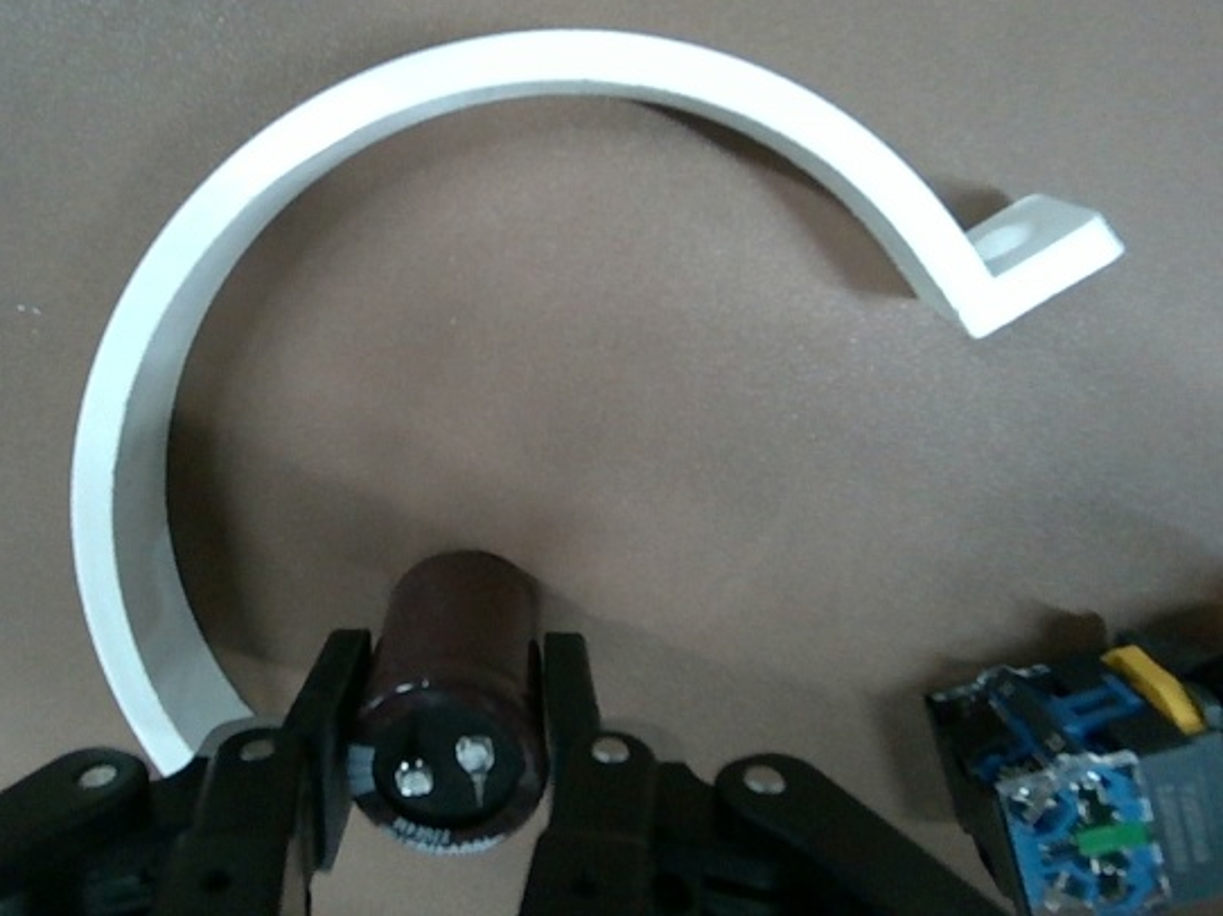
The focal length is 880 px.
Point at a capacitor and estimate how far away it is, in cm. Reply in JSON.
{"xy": [452, 612], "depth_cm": 14.5}
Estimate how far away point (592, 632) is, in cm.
17.1
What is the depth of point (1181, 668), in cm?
16.8
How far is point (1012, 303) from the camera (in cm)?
13.2
